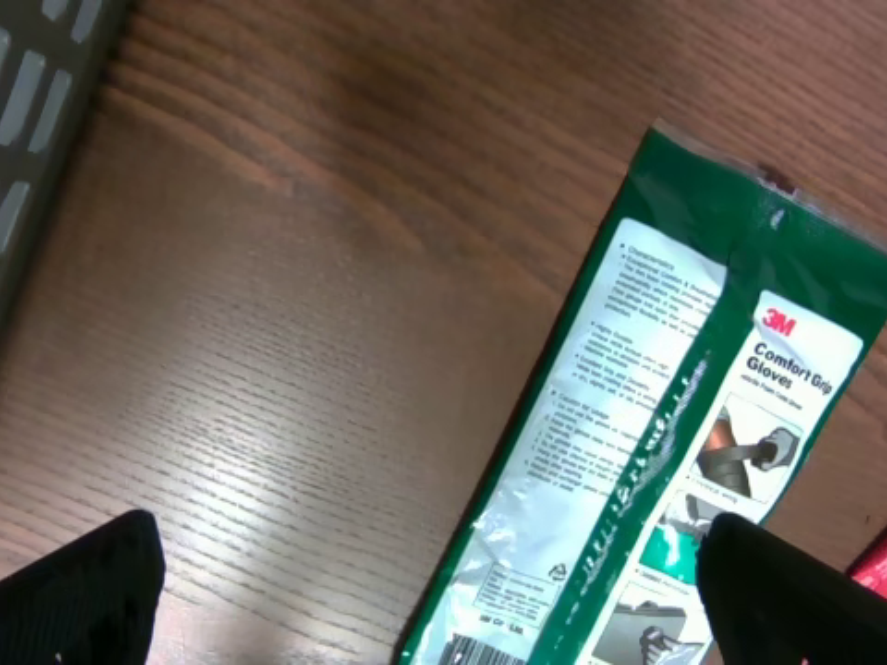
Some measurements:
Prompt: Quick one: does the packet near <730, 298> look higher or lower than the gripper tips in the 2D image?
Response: The packet near <730, 298> is higher in the 2D image.

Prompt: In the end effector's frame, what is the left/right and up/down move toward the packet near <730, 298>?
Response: Shift 130mm to the right and 26mm down.

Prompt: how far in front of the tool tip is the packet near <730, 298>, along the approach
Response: It's 165mm.

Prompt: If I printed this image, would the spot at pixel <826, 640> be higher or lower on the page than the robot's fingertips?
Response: In the image, the spot at pixel <826, 640> appears lower than the robot's fingertips.

